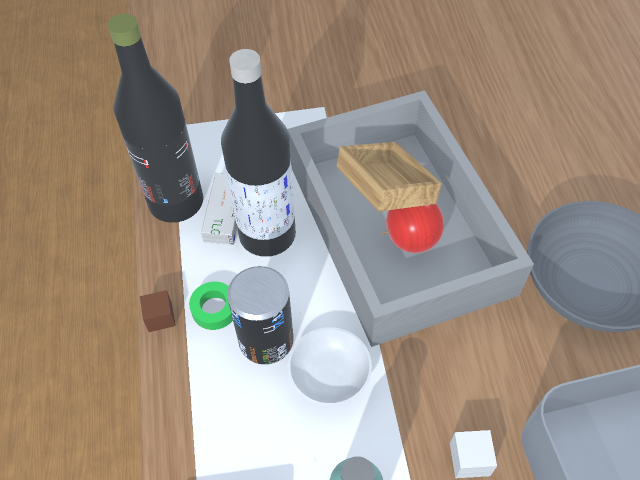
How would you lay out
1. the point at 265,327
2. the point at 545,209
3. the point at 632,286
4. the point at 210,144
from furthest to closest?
1. the point at 210,144
2. the point at 545,209
3. the point at 632,286
4. the point at 265,327

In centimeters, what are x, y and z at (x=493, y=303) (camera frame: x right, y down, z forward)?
(21.4, 7.8, 88.0)

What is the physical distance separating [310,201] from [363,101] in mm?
221

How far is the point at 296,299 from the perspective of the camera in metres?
0.890

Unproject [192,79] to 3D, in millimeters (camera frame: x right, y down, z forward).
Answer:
(-198, -249, 1107)

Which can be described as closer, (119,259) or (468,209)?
(468,209)

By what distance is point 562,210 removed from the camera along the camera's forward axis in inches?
35.54

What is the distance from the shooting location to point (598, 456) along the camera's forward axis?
0.776m

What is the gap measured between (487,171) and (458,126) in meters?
0.091

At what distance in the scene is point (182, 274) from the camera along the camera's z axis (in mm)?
912

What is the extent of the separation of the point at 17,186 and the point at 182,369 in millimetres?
1460

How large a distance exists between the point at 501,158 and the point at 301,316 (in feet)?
1.233

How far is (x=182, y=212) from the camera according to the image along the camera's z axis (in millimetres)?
943

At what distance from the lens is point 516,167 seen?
100.4 centimetres

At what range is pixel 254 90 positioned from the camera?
2.337 ft

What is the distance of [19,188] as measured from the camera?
6.794 feet

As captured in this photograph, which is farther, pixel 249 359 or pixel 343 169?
pixel 343 169
